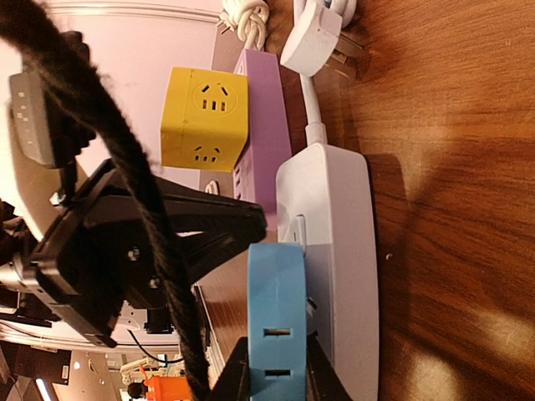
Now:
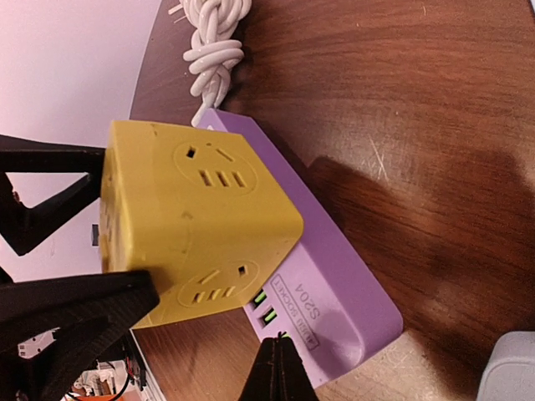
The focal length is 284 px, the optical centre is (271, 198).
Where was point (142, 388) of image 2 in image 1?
[206, 349]
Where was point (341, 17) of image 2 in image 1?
[274, 45]
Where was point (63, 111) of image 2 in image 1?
[150, 137]
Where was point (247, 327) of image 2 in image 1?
hidden
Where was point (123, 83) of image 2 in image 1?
hidden
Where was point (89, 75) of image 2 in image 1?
hidden
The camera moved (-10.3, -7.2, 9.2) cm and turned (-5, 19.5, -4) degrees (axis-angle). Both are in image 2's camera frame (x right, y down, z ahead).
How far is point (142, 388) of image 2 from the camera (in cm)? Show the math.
Same point in image 1: (206, 349)
Lens distortion: too large to triangulate
Depth by eye ≈ 37.4 cm
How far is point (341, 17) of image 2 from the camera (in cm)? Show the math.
Same point in image 1: (274, 45)
Lens distortion: too large to triangulate
Depth by eye ≈ 12.8 cm
